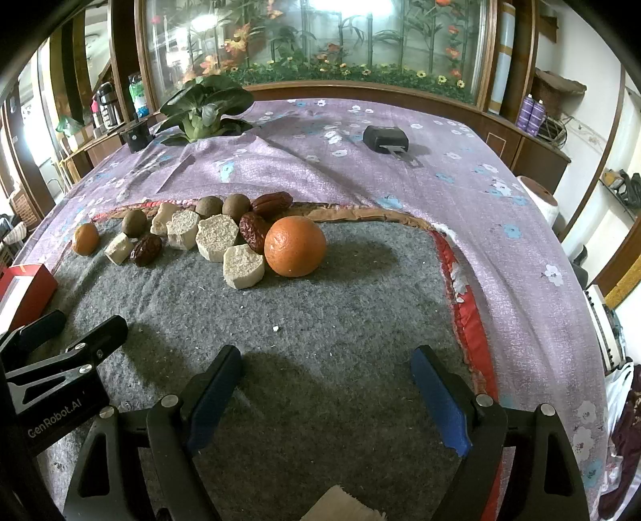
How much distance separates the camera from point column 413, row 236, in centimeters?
15.3
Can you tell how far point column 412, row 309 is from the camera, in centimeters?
13.1
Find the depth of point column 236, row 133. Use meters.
0.318
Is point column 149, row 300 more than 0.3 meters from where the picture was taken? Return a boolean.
false
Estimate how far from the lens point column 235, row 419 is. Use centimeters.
9.8
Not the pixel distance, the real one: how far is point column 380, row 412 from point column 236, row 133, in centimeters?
40.2
